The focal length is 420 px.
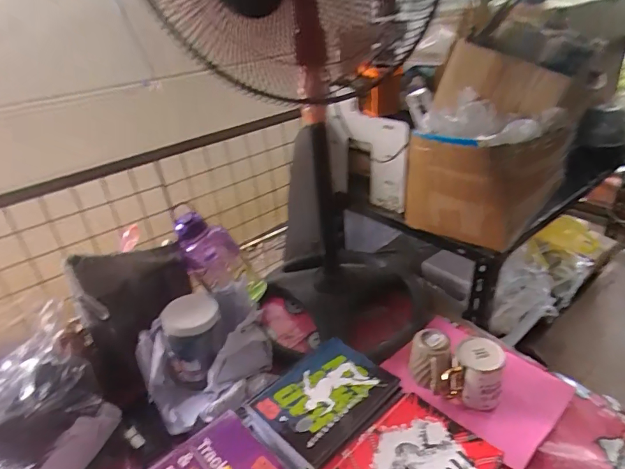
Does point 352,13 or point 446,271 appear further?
point 446,271

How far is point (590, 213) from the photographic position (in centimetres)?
149.7

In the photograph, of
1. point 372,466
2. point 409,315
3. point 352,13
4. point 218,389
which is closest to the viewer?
point 352,13

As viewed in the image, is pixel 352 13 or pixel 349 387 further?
pixel 349 387

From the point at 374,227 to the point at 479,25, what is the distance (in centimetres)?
59.4

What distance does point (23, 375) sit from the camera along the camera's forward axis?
1.897 ft

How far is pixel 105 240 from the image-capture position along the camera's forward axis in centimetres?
82.4

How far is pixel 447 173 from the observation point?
818mm

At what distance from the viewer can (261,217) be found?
106.5 centimetres

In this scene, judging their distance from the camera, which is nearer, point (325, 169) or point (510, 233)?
point (510, 233)

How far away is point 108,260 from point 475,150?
0.694m

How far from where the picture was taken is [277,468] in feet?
1.802

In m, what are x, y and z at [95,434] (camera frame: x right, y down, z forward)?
(-0.333, 0.309, 0.648)

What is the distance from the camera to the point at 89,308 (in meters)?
0.731

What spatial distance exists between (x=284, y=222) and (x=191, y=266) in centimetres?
31.8

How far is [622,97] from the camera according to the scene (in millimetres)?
1218

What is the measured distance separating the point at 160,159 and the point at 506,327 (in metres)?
0.817

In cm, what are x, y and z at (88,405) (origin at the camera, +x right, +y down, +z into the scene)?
(-34.7, 26.6, 65.3)

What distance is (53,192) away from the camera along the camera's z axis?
74.1 centimetres

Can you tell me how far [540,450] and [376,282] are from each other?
426 millimetres

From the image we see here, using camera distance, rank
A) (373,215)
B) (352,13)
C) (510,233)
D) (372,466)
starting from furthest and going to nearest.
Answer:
(373,215) > (510,233) > (372,466) > (352,13)

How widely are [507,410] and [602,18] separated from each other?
1.063 metres

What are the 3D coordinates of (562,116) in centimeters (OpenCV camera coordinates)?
(45.9, -21.6, 77.3)
